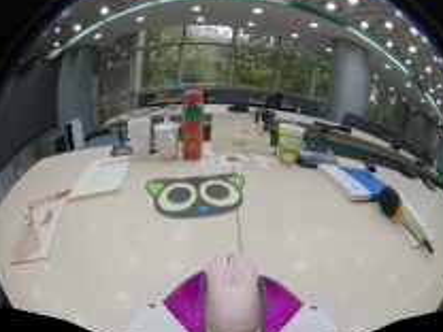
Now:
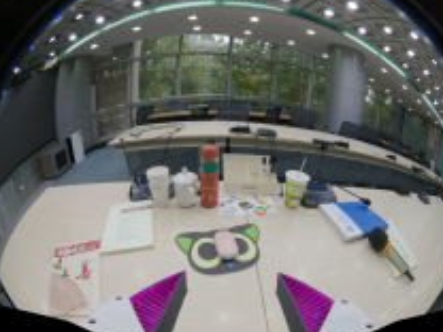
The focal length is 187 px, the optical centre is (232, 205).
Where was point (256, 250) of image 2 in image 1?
[239, 196]
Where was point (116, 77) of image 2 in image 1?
[119, 68]
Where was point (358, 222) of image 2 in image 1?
[364, 184]
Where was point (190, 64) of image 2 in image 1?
[194, 57]
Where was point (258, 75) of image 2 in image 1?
[262, 70]
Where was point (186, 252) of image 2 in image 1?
[154, 195]
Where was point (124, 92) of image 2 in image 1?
[126, 81]
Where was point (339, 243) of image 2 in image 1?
[342, 201]
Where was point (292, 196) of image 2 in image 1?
[286, 149]
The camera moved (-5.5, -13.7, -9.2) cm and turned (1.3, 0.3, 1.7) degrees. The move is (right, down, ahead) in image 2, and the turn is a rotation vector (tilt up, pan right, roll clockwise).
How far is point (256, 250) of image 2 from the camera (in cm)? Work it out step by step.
In image 1: (239, 196)
Lens distortion: small
Corrected for the turn = (239, 196) rotated by (-1.3, -0.3, -1.7) degrees = (238, 200)
Disparity in y = 200 − 250 = -50 px
Pixels from centre = 200 − 205 = -5 px
Depth = (focal length × move down − pixels from centre × move ahead) / disparity = (187 × (-13.7) − (-5) × (-9.2)) / (-50) = (-2561.9 − 46) / (-50) = -2607.9 / (-50) = 52.2 cm
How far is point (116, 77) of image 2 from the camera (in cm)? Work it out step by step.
In image 1: (119, 68)
Lens distortion: too large to triangulate
Depth by eye ≈ 332.9 cm
